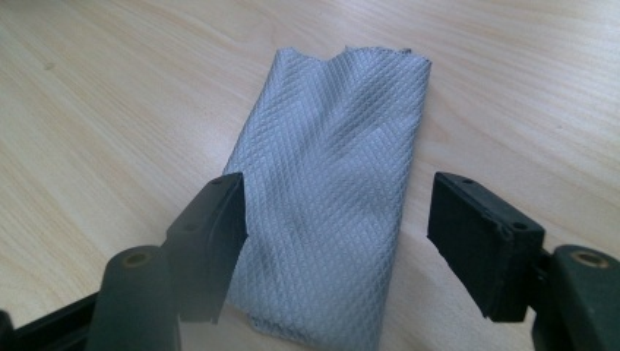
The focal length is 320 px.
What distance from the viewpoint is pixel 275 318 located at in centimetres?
10.0

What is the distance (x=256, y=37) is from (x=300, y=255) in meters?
0.136

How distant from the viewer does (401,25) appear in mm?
187

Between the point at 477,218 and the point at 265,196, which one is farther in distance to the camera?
the point at 265,196

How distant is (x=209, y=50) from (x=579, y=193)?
194 millimetres

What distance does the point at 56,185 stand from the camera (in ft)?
0.468

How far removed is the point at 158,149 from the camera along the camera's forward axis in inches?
5.90

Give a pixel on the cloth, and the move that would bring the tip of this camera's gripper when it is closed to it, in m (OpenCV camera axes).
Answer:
[332, 198], offset (0.000, 0.002, 0.010)

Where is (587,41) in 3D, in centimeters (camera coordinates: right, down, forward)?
(15.3, -7.4, 17.4)

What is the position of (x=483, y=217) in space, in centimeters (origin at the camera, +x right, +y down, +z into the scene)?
(4.1, 1.0, 7.4)

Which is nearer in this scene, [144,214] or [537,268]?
[537,268]

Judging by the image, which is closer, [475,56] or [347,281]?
[347,281]

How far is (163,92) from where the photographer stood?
16.8 centimetres

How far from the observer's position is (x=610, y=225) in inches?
4.84

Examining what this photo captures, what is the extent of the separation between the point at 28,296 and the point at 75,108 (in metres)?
0.094

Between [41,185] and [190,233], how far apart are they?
126 mm

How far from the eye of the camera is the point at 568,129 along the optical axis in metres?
0.146

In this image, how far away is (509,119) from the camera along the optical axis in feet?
0.492
